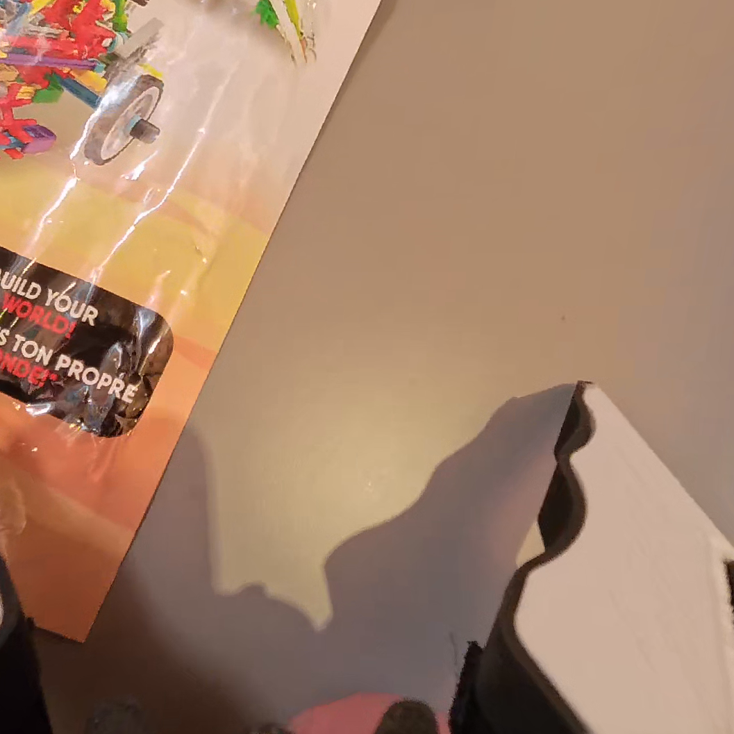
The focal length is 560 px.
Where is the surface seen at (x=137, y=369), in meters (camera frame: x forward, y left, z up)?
(0.136, 0.060, -0.001)

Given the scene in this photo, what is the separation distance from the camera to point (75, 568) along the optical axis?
12.3cm

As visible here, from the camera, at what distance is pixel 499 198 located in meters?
0.166

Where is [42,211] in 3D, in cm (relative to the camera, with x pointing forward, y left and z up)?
(13.7, 8.6, 4.1)

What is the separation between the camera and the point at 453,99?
0.557ft

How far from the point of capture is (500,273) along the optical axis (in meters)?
0.162

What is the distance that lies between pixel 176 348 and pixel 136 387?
0.048 feet

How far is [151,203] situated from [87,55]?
0.045m

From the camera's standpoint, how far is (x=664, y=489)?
10.0 cm

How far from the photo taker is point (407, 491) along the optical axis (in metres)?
0.145

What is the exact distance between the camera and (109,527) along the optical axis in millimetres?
128

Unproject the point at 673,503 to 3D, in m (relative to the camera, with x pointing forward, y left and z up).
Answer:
(0.097, -0.046, -0.022)

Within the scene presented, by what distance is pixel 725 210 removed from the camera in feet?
0.586

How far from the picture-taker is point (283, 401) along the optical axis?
14.3 cm
